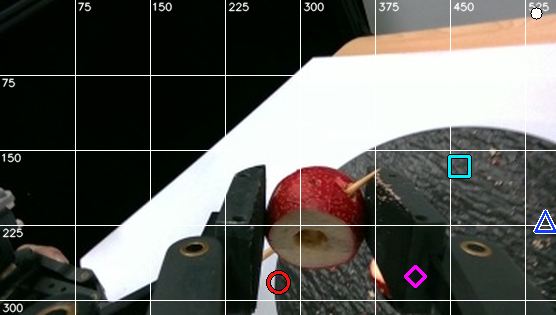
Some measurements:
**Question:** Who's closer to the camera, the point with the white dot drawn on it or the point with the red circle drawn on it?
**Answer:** the point with the red circle drawn on it

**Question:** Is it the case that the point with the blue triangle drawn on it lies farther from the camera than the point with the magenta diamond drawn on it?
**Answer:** yes

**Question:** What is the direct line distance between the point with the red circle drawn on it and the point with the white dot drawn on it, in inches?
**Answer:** 51.7 inches

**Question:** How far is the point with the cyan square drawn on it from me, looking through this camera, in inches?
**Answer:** 9.4 inches

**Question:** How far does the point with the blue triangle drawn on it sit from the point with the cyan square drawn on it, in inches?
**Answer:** 2.7 inches

